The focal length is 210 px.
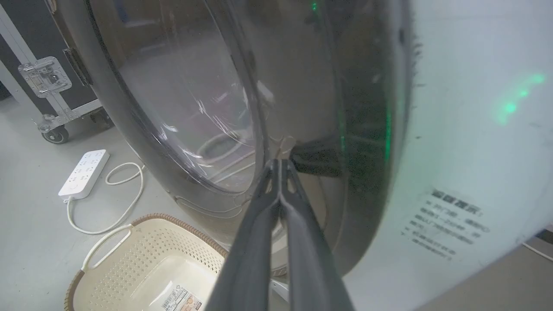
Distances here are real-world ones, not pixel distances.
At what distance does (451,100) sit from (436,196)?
0.050 metres

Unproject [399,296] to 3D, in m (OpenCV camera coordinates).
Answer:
(0.104, 0.119, 0.171)

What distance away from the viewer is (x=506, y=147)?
75 mm

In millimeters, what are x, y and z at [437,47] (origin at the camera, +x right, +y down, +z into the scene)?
(59, -39, 74)

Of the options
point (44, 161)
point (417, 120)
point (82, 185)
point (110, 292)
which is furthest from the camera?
point (44, 161)

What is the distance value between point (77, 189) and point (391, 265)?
3.216 feet

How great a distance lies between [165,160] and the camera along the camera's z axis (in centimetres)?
36.2

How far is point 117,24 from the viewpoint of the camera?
271mm

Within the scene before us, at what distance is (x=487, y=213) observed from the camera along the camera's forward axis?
9.1 cm

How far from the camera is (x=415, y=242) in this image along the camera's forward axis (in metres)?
0.128

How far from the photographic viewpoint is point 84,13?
0.262 m

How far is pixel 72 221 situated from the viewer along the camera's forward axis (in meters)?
0.667

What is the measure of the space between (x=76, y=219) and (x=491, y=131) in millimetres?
974

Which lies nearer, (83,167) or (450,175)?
(450,175)

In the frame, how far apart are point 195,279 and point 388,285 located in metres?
0.500

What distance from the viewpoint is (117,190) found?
0.758m

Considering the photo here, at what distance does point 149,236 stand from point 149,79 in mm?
388

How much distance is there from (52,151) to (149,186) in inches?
25.02

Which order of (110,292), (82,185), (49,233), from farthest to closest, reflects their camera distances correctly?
1. (82,185)
2. (49,233)
3. (110,292)

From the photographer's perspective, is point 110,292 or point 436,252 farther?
point 110,292

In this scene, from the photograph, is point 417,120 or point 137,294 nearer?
point 417,120

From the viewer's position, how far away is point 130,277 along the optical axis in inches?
19.64

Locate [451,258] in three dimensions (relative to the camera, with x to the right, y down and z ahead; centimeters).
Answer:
(10.1, 6.0, 11.6)
